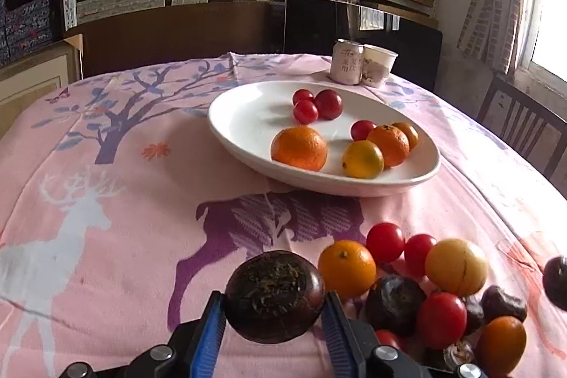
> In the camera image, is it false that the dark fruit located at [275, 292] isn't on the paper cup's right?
no
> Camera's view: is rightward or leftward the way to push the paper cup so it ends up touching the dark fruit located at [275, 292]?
leftward
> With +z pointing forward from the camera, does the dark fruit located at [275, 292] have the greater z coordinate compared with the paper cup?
no
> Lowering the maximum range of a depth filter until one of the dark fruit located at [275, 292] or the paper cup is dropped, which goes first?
the paper cup
